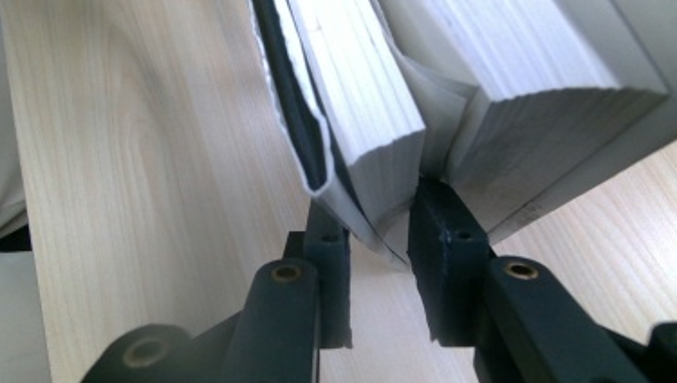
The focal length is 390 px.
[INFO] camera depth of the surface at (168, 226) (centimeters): 24.2
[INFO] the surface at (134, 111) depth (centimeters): 26.4
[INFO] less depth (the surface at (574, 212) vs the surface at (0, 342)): surface at (574, 212)
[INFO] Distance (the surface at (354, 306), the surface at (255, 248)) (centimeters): 7.0
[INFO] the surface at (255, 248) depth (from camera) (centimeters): 24.3
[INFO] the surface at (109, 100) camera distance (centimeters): 26.4
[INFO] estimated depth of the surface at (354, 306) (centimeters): 23.9
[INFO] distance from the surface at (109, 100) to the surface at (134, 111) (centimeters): 1.9
